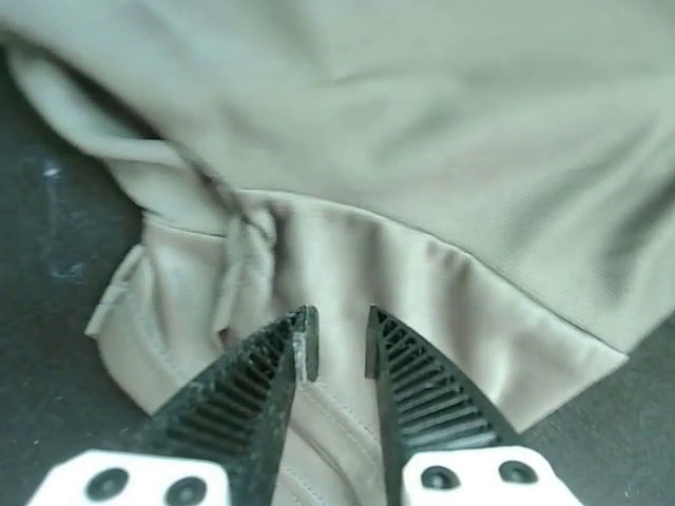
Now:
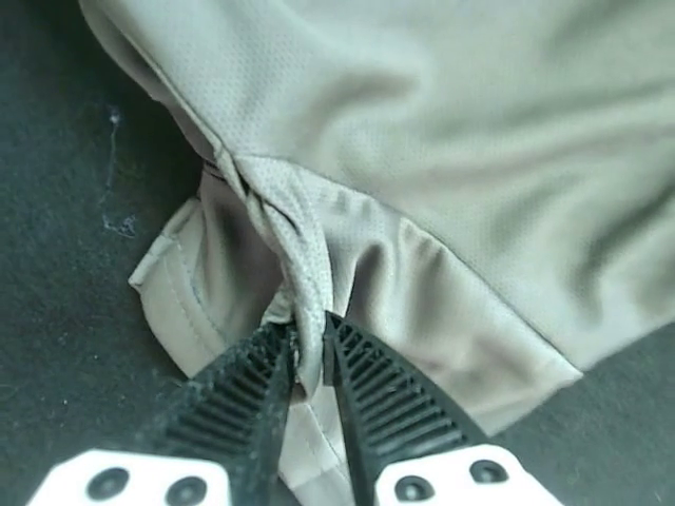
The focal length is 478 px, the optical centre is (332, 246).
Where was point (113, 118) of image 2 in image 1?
[50, 172]
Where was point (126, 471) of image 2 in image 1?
on the gripper
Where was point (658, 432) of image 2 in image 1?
[619, 432]
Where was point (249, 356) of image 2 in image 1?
on the gripper
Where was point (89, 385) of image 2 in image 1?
[56, 425]
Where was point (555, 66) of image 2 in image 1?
[482, 86]
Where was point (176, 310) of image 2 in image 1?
[131, 350]
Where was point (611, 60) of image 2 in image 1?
[539, 75]
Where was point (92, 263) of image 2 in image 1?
[46, 310]
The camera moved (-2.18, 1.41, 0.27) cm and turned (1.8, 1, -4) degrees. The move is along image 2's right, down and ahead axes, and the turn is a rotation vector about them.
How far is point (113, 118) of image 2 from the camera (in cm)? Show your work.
In image 1: (50, 172)
Lens distortion: small
Without the rotation = (50, 172) rotated by (-1.8, -1, 4) degrees = (45, 167)
Shift in x = 45 - 113 = -68 px
Pixels from centre = 45 - 332 = -287 px
Depth = (focal length * move right - pixels from centre * move ahead) / shift = (478 * (-2.18) - (-287) * 0.27) / (-68) = (-1042.04 - (-77.49)) / (-68) = -964.55 / (-68) = 14.2 cm
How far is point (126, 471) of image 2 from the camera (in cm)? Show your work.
In image 1: it moves with the camera, so can't triangulate
Estimated depth ~ 7.8 cm
